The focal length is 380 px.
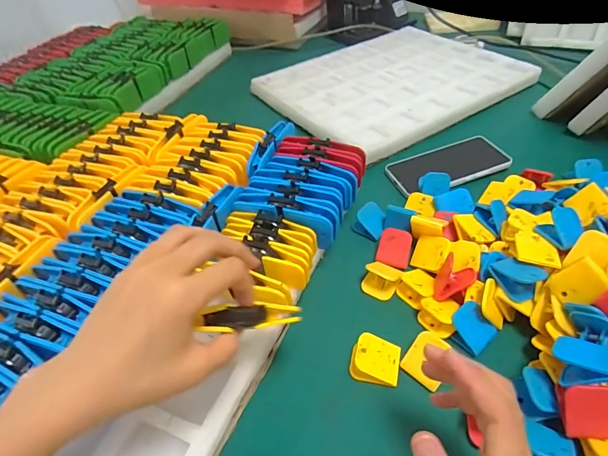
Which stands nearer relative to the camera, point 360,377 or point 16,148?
point 360,377

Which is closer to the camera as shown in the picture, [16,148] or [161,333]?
[161,333]

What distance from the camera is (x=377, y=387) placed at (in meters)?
0.33

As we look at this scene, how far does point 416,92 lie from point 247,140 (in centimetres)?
33.4

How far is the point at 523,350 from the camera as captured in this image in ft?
1.10

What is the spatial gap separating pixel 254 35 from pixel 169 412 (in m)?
0.88

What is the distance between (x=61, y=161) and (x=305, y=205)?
34.3 centimetres

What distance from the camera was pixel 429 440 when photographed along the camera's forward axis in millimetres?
211

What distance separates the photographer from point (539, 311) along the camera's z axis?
0.34 meters

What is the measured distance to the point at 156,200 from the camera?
436mm

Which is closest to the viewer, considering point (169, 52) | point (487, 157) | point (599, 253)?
point (599, 253)

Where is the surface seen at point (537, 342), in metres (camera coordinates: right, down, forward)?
(0.206, 0.101, 0.323)

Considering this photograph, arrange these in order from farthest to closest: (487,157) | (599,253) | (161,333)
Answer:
(487,157)
(599,253)
(161,333)

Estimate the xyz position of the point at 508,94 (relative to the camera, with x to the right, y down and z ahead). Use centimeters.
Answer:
(36.1, -23.4, 64.9)

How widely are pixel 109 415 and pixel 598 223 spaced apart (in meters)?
0.44

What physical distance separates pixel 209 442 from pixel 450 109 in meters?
0.57

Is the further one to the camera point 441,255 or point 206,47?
point 206,47

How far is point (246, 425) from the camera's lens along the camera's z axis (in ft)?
1.08

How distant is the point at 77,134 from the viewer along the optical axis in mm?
575

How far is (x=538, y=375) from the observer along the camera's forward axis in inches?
11.93

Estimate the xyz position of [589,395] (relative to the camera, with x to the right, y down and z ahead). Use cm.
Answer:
(20.7, 12.1, 26.3)

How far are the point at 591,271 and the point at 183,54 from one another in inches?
31.37

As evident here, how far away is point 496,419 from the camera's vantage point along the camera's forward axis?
195 mm
